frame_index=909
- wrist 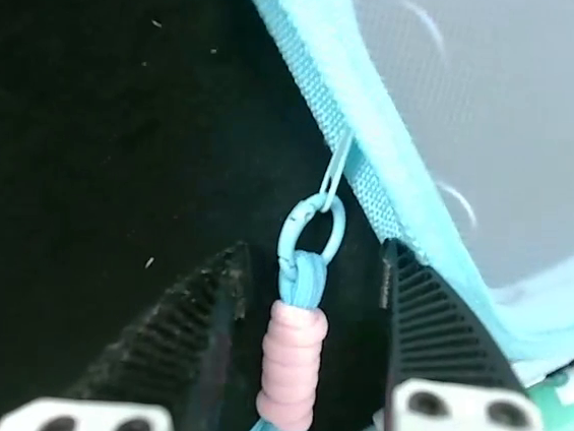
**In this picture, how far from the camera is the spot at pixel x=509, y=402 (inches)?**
About 3.0 inches

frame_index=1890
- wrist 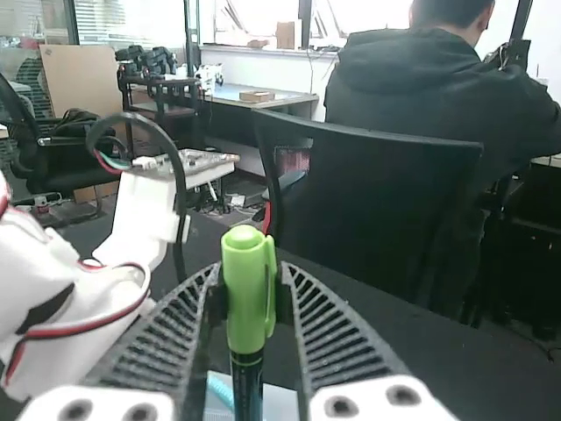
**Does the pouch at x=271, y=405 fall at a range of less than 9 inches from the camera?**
No

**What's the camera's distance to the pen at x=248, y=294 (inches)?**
About 4.8 inches

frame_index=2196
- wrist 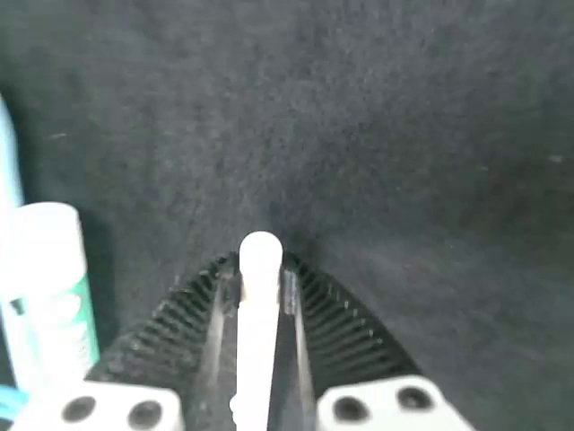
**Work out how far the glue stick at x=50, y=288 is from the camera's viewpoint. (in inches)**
About 5.2 inches

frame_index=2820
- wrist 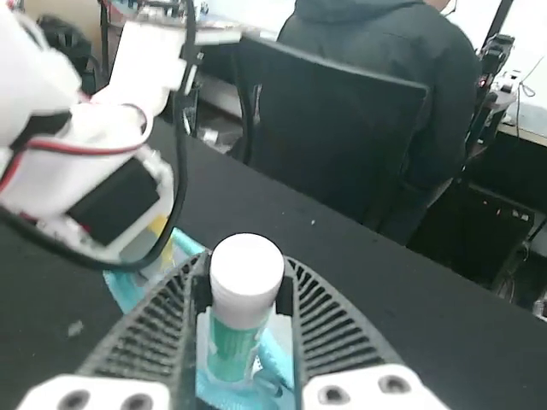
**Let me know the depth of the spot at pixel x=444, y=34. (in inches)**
About 24.2 inches

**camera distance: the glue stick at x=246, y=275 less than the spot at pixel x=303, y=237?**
Yes

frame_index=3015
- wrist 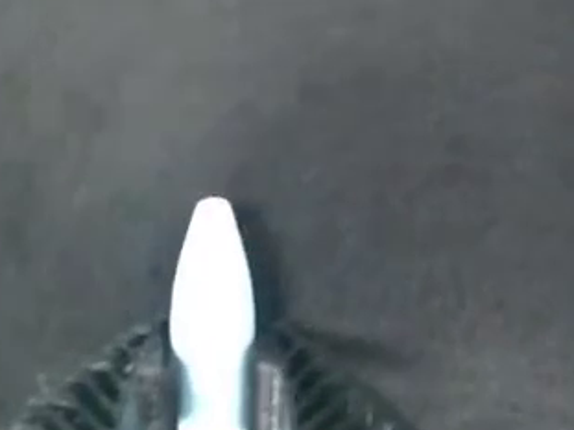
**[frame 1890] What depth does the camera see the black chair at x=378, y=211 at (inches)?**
About 27.7 inches

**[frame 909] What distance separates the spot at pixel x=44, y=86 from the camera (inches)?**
About 4.8 inches

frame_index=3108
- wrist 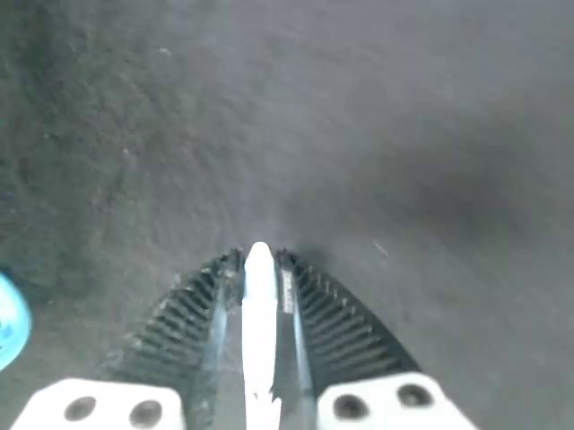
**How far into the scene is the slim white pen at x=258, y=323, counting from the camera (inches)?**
About 4.9 inches

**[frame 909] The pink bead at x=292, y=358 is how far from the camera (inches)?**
About 5.0 inches

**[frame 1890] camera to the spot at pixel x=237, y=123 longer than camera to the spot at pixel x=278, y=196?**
Yes

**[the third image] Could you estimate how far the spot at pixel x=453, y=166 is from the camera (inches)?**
About 4.7 inches

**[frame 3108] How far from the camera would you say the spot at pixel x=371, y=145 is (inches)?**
About 4.7 inches

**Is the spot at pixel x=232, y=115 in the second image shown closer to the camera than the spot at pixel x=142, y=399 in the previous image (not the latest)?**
No

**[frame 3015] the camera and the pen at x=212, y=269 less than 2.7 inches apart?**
No

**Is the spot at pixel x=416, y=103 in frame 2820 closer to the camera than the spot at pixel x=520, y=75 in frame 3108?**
No

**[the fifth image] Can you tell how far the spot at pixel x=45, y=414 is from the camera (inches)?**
About 4.0 inches

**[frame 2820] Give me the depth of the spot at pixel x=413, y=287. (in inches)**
About 15.8 inches

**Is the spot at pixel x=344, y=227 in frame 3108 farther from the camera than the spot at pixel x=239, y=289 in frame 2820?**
Yes

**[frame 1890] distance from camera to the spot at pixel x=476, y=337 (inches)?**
About 16.7 inches

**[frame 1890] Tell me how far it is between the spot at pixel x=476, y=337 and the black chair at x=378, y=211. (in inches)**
About 12.2 inches

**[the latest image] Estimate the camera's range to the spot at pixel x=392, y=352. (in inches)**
About 3.5 inches

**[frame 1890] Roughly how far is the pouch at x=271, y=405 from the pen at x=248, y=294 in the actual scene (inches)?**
About 10.1 inches

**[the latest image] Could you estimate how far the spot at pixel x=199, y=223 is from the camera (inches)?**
About 5.5 inches

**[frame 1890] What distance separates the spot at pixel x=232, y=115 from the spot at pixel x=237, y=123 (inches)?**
About 2.0 inches

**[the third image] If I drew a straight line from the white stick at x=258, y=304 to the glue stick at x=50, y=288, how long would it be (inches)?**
About 2.7 inches

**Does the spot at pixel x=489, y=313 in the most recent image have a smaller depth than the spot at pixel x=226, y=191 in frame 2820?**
Yes

